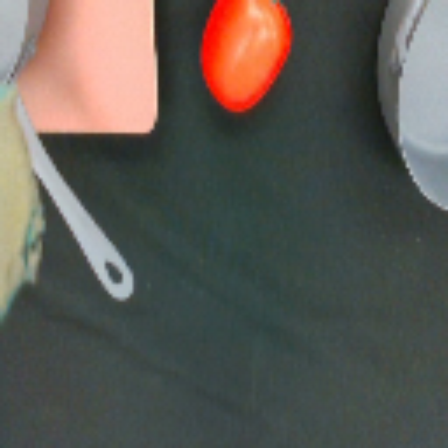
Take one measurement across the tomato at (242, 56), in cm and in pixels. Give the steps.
Real span ≈ 5.0 cm
Endpoints: (201, 56), (285, 56)
Span in pixels = 285 - 201 = 84 px
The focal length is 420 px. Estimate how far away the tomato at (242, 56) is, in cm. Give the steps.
Distance = focal length · real span / span in pixels = 420 · 5.0 / 84 = 25.0 cm
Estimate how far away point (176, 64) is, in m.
0.292
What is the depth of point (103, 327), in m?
0.357
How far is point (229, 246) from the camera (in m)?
0.337
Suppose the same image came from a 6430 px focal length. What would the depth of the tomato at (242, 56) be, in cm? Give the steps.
Distance = focal length · real span / span in pixels = 6430 · 5.0 / 84 = 382.7 cm
